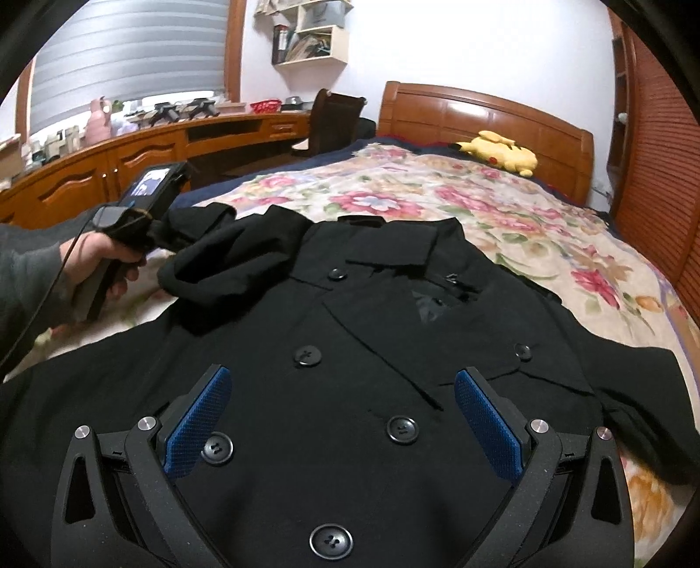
range to the wooden headboard near (481, 109) ... 125.4 centimeters
range to the surface at (248, 125) ... 125.2 centimeters
wooden desk pixel ... (145, 149)
distance from the surface at (363, 163) to the yellow plush toy near (499, 151) ... 80.3 centimeters
the surface at (351, 238)–the surface at (439, 495) distance ... 33.1 centimeters
the chair depth value ... 119.6 centimeters
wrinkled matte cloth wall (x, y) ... no wrinkled matte cloth wall visible
